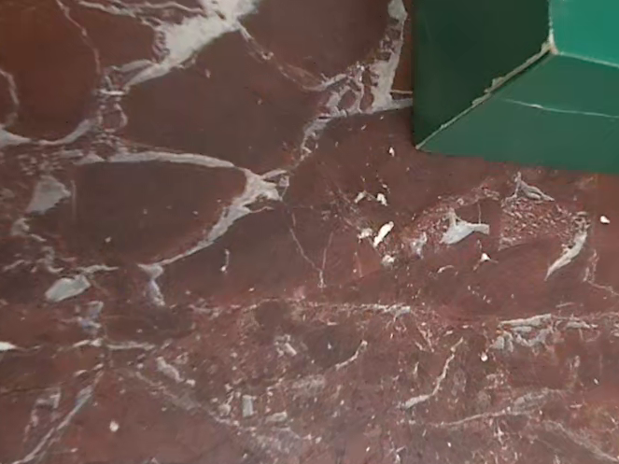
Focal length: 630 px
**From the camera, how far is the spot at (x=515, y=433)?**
28 centimetres

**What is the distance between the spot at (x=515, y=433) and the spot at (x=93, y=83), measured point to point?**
22 centimetres

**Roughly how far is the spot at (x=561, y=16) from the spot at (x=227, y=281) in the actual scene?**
16 centimetres

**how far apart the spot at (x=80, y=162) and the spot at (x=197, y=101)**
5 centimetres

